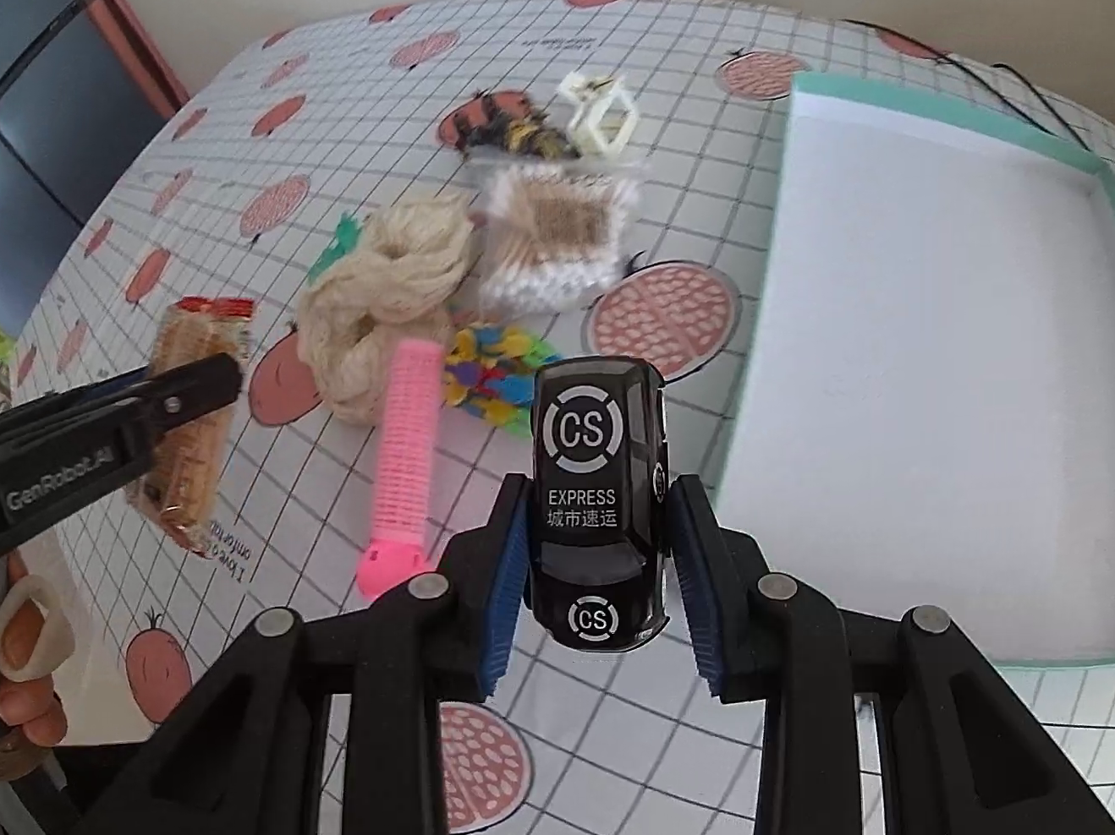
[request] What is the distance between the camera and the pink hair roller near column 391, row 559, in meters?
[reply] Maybe 0.180 m.
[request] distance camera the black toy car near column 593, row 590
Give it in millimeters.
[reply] It's roughly 107 mm from the lens.
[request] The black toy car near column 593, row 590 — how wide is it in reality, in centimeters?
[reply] Best guess: 2.9 cm.
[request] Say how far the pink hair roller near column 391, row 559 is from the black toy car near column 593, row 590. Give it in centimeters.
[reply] They're about 11.1 cm apart.
